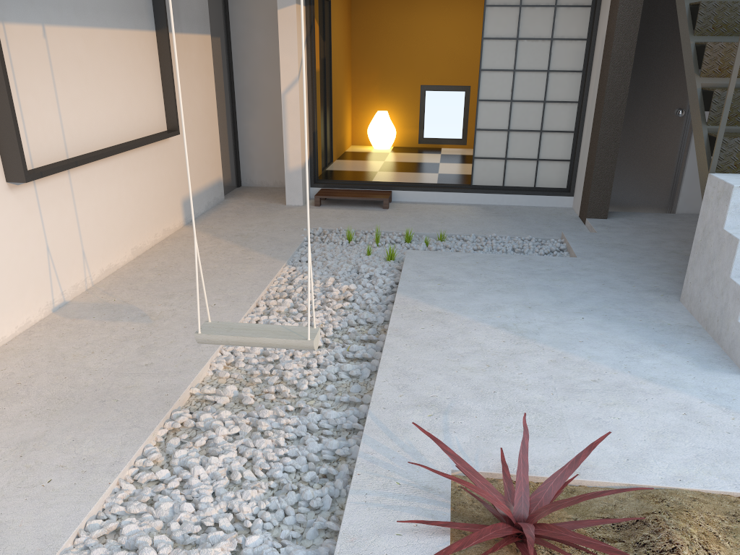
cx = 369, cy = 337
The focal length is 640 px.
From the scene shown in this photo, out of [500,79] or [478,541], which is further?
[500,79]

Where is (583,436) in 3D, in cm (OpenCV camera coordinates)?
(80, 37, 240)

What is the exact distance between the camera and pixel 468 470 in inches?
79.7

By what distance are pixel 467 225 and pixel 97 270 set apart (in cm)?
296

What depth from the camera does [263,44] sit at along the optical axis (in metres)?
6.28

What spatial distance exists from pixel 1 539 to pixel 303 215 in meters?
4.17

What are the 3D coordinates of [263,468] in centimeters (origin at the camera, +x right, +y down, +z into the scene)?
(-39, 48, 235)

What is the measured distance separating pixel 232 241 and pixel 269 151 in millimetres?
2124

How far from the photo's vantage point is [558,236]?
5.17 meters

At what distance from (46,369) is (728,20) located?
4204 millimetres

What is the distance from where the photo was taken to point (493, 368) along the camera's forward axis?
2903 mm

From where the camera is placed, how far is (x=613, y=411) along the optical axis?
2566mm

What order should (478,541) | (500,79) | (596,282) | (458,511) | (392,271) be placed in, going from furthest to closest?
(500,79), (392,271), (596,282), (458,511), (478,541)

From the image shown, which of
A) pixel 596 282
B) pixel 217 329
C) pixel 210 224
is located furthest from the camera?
pixel 210 224

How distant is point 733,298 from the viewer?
303 centimetres

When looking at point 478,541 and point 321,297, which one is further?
point 321,297

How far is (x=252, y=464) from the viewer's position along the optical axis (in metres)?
2.41

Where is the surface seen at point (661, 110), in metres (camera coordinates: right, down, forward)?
(2.49, -1.94, 5.46)

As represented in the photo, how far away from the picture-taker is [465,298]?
3700 mm

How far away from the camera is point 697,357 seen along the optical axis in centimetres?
303

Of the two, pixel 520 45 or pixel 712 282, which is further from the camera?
pixel 520 45

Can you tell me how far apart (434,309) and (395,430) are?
4.12 ft

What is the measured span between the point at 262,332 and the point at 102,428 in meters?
0.76
